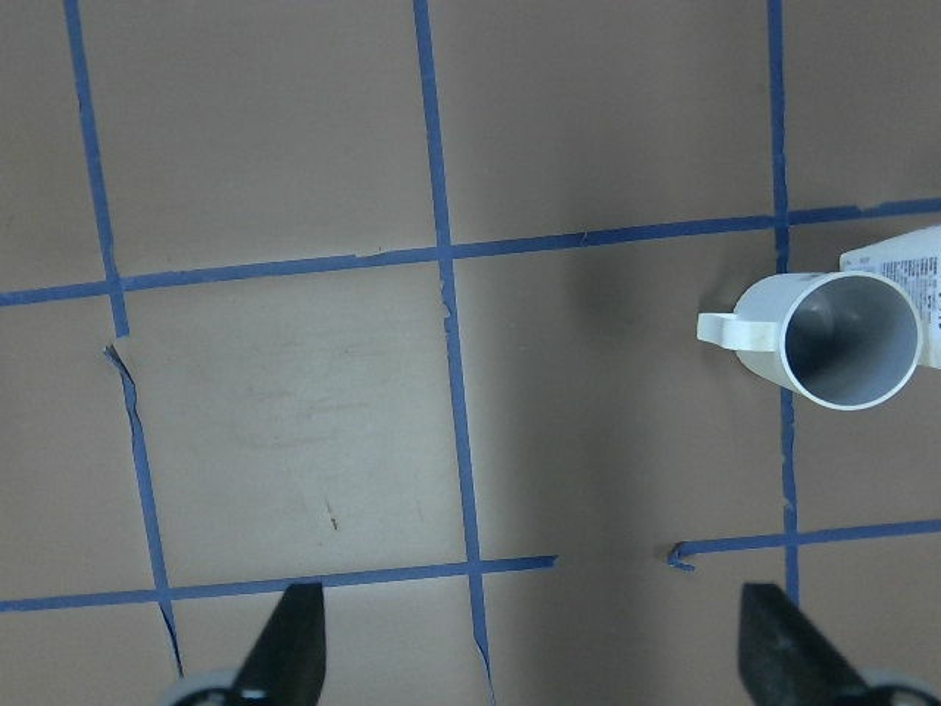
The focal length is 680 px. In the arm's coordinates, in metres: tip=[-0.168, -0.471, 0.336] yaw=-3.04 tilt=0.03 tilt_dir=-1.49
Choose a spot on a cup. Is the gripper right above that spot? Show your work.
Cup: pixel (834, 337)
Spot straight below the gripper: (495, 394)
Error right in the picture ≈ 0.241 m
Error up in the picture ≈ 0.036 m
Picture right, in the arm's axes = (cos(yaw), sin(yaw)) = (cos(-3.04), sin(-3.04)) = (-0.995, -0.101)
Picture up, in the arm's axes = (-sin(yaw), cos(yaw)) = (0.101, -0.995)
Move = error right × picture right + error up × picture up = 0.241 × (-0.995, -0.101) + 0.036 × (0.101, -0.995) = (-0.236, -0.060) m
New position = tip + move = (-0.168, -0.471) + (-0.236, -0.060) = (-0.404, -0.531) m
Length of the move = √((-0.236)² + (-0.060)²) = 0.244 m
Lined up (within 0.02 m)? 0.244 ≥ 0.02, so no
